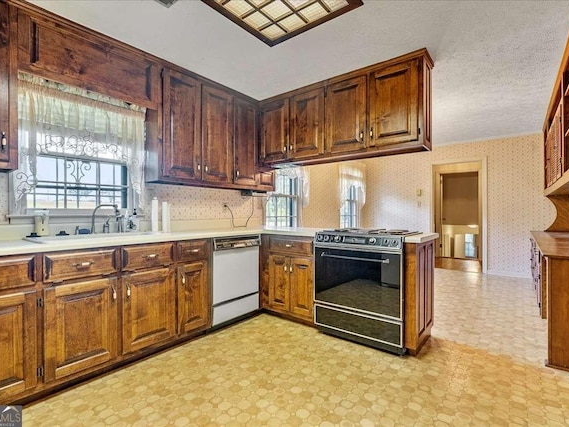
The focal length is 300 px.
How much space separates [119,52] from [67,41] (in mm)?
343

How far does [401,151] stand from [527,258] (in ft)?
13.1

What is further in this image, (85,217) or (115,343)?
(85,217)

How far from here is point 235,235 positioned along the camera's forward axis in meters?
2.88

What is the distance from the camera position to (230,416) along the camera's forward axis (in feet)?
5.33

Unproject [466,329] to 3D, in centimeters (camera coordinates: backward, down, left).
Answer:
(-286, 108, -170)

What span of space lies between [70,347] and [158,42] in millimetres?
2198

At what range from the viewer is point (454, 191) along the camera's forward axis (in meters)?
6.73

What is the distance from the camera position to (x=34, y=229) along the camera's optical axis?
214cm

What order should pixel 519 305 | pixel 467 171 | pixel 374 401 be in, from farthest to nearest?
pixel 467 171, pixel 519 305, pixel 374 401

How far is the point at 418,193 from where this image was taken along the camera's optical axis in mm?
6103

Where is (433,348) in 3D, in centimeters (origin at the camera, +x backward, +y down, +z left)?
(-247, 109, -121)

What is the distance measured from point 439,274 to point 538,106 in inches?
111

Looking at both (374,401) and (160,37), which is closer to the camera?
(374,401)

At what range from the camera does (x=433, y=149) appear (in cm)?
583

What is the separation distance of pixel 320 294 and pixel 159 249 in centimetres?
145

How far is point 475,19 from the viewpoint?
2030 mm

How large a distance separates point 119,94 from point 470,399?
10.4 ft

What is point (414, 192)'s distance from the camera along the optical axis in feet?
20.2

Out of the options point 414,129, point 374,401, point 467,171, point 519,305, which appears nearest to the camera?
point 374,401

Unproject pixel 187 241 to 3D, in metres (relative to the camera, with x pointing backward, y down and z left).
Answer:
(-2.50, 0.23, 0.81)

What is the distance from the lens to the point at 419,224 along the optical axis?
611cm

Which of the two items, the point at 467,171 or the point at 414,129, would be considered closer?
the point at 414,129
